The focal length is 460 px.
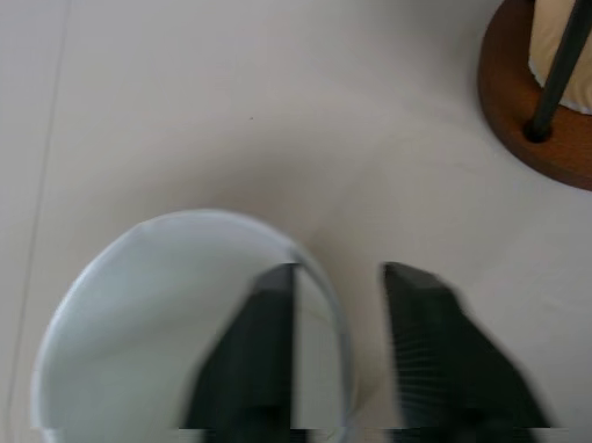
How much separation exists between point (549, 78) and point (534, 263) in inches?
2.50

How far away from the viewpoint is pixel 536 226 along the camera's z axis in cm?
16.8

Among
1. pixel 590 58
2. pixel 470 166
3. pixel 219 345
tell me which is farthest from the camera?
pixel 470 166

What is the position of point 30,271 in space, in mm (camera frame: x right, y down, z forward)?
(-137, 26, 232)

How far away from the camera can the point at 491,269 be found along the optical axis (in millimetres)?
166

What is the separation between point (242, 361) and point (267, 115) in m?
0.165

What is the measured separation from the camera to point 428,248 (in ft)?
0.573

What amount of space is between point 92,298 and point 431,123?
0.475 ft

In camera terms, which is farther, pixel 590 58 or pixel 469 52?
pixel 469 52

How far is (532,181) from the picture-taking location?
174 mm

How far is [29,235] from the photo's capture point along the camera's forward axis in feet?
0.787

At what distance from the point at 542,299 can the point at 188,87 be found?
0.617 ft

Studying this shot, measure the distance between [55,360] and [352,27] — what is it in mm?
185

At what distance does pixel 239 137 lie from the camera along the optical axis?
21.7 cm

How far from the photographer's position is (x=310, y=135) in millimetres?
206

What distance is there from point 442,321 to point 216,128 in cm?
17.3

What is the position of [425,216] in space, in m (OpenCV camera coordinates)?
(0.051, -0.002, 0.179)

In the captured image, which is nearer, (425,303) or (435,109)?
(425,303)

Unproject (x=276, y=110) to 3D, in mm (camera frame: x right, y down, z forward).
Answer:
(-9, -51, 215)

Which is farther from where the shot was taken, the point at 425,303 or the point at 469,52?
the point at 469,52

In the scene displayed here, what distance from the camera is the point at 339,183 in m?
0.194

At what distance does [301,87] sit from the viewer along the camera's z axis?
21.5 centimetres

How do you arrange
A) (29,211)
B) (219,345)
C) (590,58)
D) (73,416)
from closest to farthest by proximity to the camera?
(219,345), (73,416), (590,58), (29,211)
